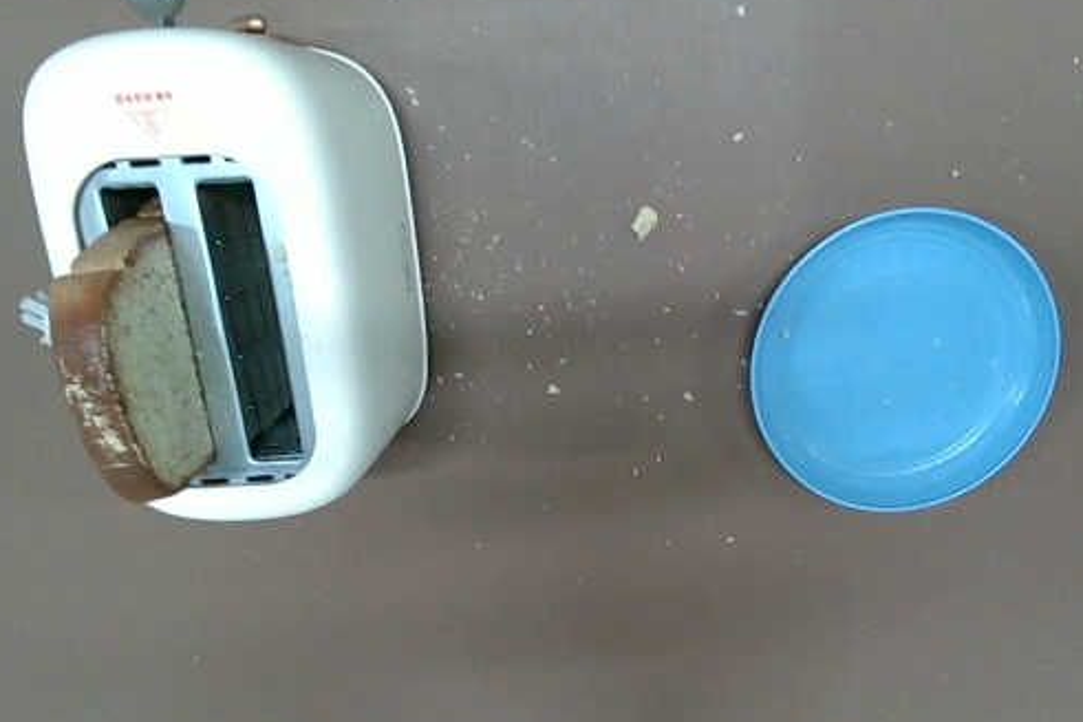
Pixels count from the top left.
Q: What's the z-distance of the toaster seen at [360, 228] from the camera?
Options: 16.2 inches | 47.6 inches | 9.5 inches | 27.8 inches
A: 16.2 inches
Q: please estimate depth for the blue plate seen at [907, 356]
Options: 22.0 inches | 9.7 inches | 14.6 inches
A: 22.0 inches
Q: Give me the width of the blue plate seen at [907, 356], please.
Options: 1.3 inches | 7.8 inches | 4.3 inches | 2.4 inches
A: 7.8 inches
